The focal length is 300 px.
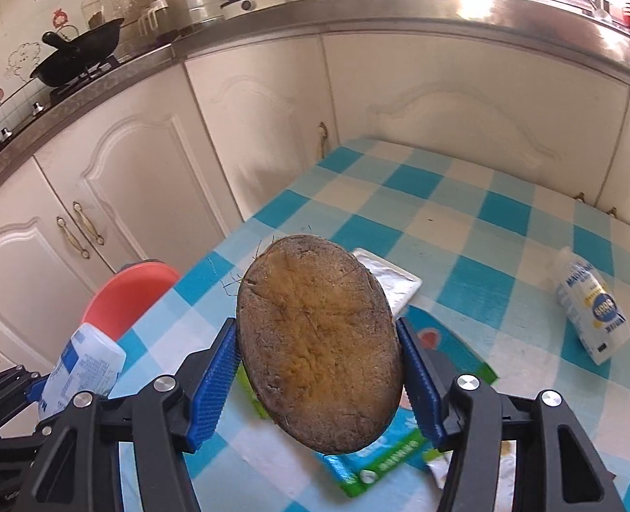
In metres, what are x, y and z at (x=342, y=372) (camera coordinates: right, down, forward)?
(0.009, 0.041, 0.100)

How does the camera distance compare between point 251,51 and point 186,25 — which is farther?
point 186,25

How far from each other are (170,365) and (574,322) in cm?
31.8

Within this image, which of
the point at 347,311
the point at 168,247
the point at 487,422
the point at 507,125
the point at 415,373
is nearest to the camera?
the point at 487,422

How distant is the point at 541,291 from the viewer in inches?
7.78

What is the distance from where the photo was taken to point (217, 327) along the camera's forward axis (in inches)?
9.09

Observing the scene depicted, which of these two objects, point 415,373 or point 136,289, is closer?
point 415,373

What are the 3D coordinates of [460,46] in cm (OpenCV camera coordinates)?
(16.2, -23.4, 24.6)

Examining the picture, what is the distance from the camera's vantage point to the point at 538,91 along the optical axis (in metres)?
0.220

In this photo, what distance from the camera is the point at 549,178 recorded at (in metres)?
0.277

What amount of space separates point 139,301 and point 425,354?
1.615 feet

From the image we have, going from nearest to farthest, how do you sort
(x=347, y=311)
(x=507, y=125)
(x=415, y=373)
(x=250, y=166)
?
(x=415, y=373) → (x=347, y=311) → (x=507, y=125) → (x=250, y=166)

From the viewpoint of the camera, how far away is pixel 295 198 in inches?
13.18

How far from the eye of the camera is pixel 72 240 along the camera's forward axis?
1.707 feet

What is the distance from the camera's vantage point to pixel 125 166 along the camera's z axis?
0.578m

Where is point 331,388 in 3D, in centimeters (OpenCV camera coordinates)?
(0.6, 4.6, 9.7)

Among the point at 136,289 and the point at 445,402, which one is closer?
the point at 445,402

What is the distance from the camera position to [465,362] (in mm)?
160

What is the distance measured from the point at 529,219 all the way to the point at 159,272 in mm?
494

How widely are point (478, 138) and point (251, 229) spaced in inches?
11.61

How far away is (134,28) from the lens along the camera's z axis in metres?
0.694

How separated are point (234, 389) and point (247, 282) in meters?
0.115

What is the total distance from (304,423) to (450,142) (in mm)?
373
